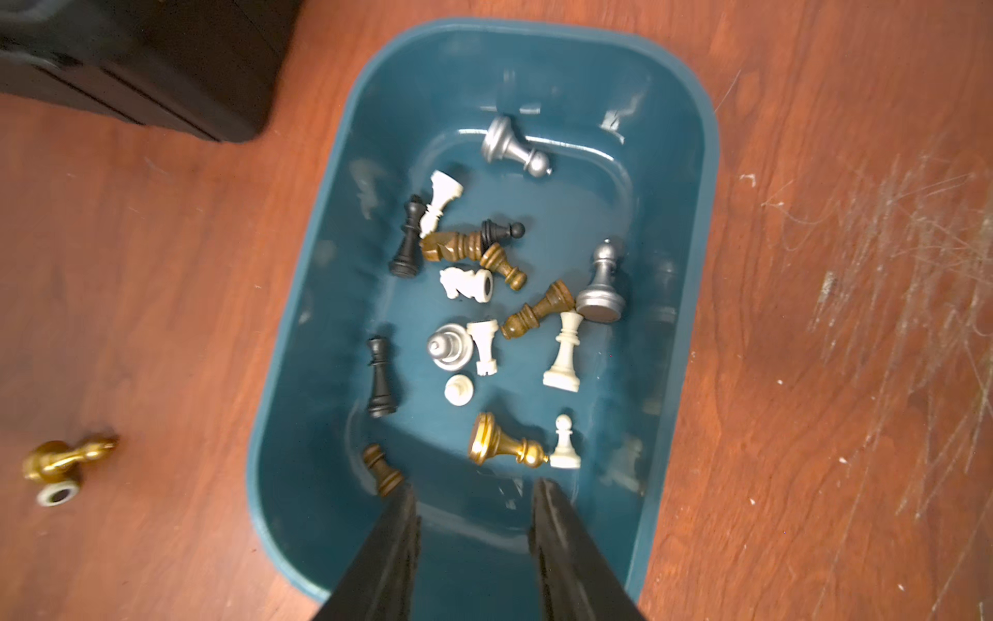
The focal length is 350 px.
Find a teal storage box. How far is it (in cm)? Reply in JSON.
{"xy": [605, 102], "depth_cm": 17.8}
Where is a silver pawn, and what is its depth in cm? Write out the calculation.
Pixel: (501, 145)
Edge pixels: (488, 130), (536, 177)
Span in the image = √((536 − 488)² + (177 − 130)²) = 67 px
Actual span ≈ 3.7 cm
Distance from the camera = focal length × actual span / span in the image = 350 × 3.7 / 67 = 19.3 cm
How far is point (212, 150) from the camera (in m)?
0.26
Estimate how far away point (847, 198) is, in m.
0.19
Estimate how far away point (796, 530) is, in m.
0.17
